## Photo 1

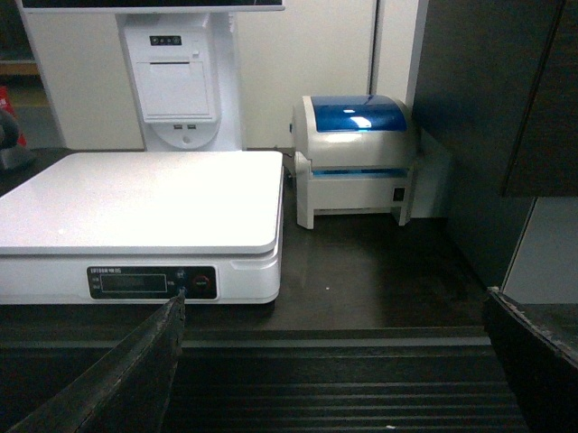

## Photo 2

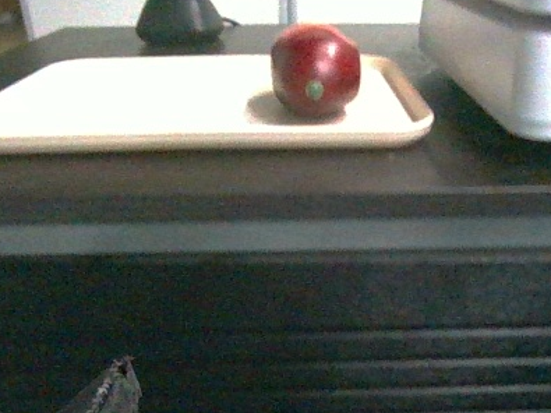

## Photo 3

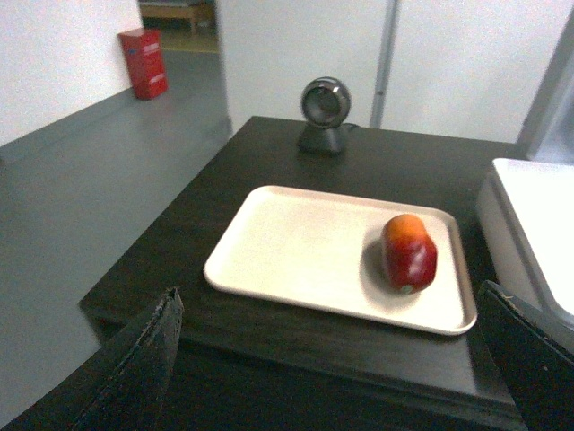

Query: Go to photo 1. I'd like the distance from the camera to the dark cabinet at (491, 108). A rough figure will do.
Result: Around 29 centimeters.
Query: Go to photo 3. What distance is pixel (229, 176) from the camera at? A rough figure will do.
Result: Roughly 62 centimeters.
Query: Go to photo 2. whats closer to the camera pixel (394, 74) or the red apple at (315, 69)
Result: Closer: the red apple at (315, 69)
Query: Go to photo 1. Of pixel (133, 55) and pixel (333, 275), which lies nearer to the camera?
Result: Pixel (333, 275), by the look of it.
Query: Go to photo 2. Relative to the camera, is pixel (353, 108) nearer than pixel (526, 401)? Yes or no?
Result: No.
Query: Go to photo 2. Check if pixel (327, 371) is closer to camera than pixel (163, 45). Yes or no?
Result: Yes.
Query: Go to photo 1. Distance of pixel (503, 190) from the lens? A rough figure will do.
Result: Close to 28 centimeters.
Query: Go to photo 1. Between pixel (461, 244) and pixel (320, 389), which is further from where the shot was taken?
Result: Pixel (461, 244), I'd say.
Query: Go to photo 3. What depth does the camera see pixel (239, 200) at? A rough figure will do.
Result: That's 56 centimeters.
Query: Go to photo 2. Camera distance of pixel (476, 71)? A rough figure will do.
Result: 36 centimeters or so.
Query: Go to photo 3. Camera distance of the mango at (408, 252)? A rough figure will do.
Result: The camera is 38 centimeters from the mango at (408, 252).
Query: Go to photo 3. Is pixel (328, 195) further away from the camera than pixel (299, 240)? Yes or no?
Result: Yes.
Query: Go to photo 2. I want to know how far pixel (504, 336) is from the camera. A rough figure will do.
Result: The camera is 31 centimeters from pixel (504, 336).
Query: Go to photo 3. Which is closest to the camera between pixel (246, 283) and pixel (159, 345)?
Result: Going with pixel (159, 345).
